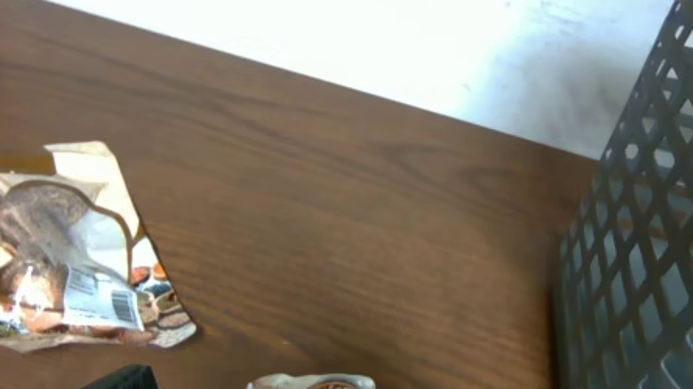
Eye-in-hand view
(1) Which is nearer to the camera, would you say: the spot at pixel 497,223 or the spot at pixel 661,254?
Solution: That's the spot at pixel 661,254.
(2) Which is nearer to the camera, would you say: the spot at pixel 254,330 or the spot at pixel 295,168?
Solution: That's the spot at pixel 254,330.
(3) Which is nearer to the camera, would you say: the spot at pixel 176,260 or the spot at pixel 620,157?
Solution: That's the spot at pixel 620,157.
